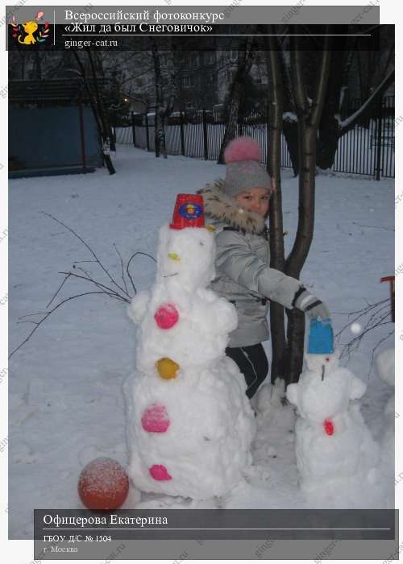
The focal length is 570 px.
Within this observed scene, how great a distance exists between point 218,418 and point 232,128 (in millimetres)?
15747

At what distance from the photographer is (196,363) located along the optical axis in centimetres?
255

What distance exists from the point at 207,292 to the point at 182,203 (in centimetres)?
41

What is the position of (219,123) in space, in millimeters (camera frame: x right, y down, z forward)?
(722, -6306, 22875)

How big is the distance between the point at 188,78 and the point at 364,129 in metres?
10.5

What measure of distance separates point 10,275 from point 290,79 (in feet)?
15.5

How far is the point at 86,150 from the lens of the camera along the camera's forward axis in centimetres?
1889

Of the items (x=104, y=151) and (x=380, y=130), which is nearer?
(x=380, y=130)

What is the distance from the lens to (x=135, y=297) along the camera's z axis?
2.66m

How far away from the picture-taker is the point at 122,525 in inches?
103

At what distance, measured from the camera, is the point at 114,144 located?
79.4ft

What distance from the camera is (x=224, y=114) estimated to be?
74.6 ft

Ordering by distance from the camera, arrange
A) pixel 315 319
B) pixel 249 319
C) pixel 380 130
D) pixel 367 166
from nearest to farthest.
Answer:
pixel 315 319, pixel 249 319, pixel 380 130, pixel 367 166

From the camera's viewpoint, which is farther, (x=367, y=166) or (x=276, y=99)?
(x=367, y=166)

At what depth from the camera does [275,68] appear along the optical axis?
3225 mm

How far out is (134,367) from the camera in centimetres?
432

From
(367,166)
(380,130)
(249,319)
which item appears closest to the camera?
(249,319)

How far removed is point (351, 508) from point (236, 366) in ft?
2.76

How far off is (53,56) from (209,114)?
804cm

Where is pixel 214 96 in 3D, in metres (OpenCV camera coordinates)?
(0.66, -9.22, 28.52)

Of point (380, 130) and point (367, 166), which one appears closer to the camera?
point (380, 130)

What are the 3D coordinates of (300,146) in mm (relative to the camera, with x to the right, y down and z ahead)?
(564, -776, 3283)

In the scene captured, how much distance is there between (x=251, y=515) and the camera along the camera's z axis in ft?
8.67
